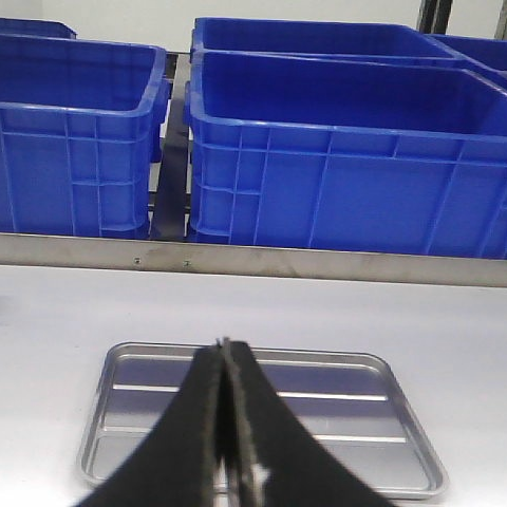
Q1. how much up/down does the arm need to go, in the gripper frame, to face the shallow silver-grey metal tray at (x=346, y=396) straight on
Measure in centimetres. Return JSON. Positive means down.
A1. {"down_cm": 19.2}

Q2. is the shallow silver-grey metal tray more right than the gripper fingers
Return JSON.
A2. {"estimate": true}

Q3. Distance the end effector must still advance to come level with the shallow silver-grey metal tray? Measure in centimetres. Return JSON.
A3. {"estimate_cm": 25.1}

